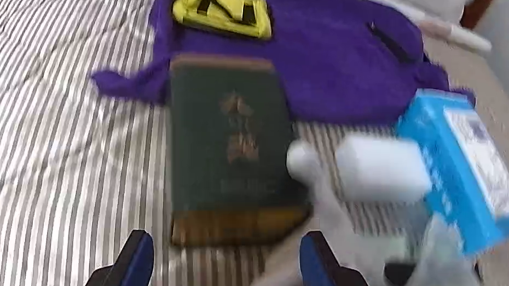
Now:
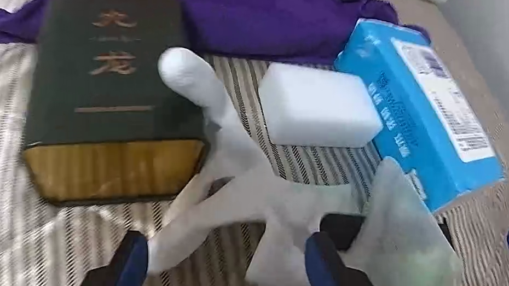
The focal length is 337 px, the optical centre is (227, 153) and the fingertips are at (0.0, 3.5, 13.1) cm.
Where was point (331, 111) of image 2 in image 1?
[394, 175]
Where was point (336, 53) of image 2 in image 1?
[396, 117]
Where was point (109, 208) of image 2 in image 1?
[221, 250]
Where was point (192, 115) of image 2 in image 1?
[299, 190]
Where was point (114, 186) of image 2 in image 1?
[226, 234]
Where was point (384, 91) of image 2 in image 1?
[435, 155]
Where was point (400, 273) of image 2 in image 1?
out of view
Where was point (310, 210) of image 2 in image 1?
[376, 256]
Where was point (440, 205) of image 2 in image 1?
[474, 253]
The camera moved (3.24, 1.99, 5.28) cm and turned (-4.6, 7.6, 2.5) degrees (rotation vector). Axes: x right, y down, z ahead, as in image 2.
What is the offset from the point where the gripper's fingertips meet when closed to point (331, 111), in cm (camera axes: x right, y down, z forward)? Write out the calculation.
Match in image 1: (394, 175)
Lens distortion: too large to triangulate
Depth by eye ≈ 21.4 cm
Right of the camera ≈ 6.9 cm
Down from the camera ≈ -2.8 cm
Offset = (right, down, depth) - fingertips = (6.9, -2.8, 21.4) - (0.0, 3.5, 13.1) = (6.9, -6.3, 8.3) cm
Between the fingers? no
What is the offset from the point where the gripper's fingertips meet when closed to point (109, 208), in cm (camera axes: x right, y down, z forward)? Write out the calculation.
Match in image 1: (221, 250)
Lens distortion: too large to triangulate
Depth by eye ≈ 17.2 cm
Right of the camera ≈ -6.3 cm
Down from the camera ≈ 3.0 cm
Offset = (right, down, depth) - fingertips = (-6.3, 3.0, 17.2) - (0.0, 3.5, 13.1) = (-6.3, -0.5, 4.1) cm
Between the fingers? no
